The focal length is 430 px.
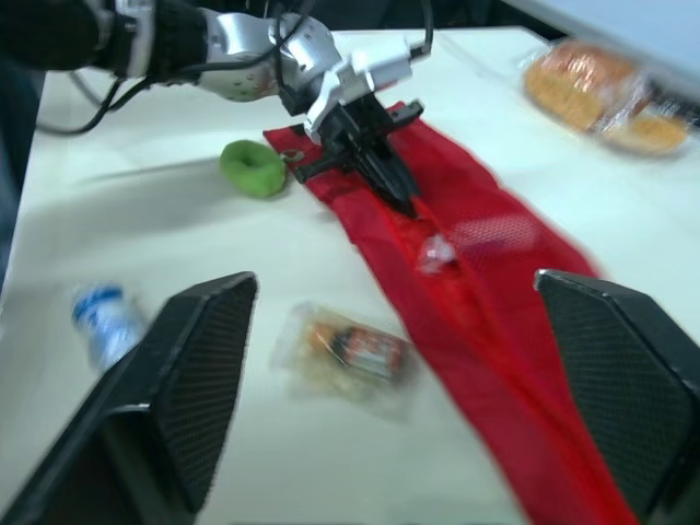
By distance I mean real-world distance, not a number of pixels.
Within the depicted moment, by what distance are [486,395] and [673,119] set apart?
0.478 meters

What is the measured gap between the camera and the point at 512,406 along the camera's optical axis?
9.82 inches

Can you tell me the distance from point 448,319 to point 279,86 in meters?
0.243

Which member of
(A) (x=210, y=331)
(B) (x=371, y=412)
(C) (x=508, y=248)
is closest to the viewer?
(A) (x=210, y=331)

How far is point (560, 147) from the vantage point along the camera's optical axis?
1.695 feet

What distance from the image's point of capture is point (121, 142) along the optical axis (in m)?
0.408

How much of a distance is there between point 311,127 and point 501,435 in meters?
0.270

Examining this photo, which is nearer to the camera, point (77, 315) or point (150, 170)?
point (77, 315)

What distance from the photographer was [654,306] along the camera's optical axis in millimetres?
73

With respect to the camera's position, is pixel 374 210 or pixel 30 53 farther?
pixel 374 210

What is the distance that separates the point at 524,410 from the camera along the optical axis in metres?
0.247

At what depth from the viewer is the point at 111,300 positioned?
0.257 meters

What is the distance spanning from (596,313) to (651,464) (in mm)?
26

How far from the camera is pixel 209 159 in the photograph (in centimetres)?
40.8

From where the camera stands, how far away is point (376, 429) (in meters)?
0.237

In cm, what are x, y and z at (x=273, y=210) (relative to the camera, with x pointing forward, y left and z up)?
(36.4, 6.6, 4.3)

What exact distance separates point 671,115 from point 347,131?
44.3cm

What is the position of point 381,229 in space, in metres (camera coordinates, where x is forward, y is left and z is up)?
(0.344, -0.024, 0.026)

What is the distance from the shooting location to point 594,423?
0.080 meters

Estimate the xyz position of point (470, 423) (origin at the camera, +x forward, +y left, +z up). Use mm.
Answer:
(245, -69, -94)

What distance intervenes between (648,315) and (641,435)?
0.76 inches

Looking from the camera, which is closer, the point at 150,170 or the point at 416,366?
the point at 416,366

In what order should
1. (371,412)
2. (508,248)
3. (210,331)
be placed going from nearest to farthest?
(210,331) → (371,412) → (508,248)
